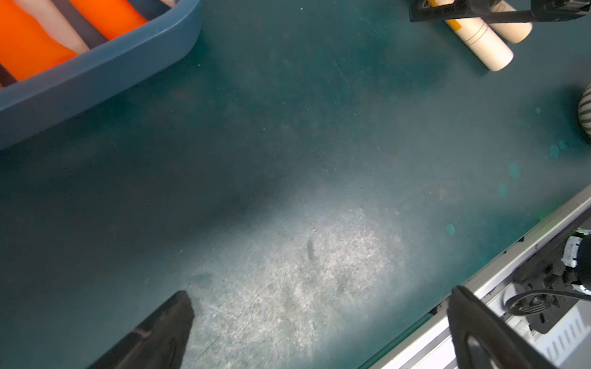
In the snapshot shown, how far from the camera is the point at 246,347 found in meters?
0.208

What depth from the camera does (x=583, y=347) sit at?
0.284m

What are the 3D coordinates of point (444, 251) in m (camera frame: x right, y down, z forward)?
(0.159, 0.066, 0.252)

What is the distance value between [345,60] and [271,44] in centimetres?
7.2

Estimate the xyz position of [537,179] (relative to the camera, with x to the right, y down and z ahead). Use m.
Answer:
(0.303, -0.006, 0.285)

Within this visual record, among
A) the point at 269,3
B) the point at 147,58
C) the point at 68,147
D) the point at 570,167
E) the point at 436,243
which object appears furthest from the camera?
the point at 570,167

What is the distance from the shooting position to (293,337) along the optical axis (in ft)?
0.709

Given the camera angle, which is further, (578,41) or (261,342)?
(578,41)

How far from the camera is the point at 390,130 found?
0.243 metres

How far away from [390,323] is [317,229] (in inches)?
4.49

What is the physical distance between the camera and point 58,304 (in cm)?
18.2

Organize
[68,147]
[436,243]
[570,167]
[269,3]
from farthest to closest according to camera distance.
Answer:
1. [570,167]
2. [436,243]
3. [269,3]
4. [68,147]

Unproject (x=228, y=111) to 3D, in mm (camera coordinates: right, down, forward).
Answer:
(-56, -58, 210)

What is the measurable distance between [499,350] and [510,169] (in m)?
0.296

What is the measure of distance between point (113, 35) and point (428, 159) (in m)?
0.288

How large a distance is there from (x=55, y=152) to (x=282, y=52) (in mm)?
186

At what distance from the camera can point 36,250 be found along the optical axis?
0.180 metres

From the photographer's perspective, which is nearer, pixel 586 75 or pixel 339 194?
pixel 339 194

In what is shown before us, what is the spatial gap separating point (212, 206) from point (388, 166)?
0.169 metres

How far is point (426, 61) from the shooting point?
0.838ft

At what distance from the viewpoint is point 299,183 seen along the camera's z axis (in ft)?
0.726

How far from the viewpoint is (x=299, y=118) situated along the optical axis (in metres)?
0.223

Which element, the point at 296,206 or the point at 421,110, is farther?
the point at 421,110
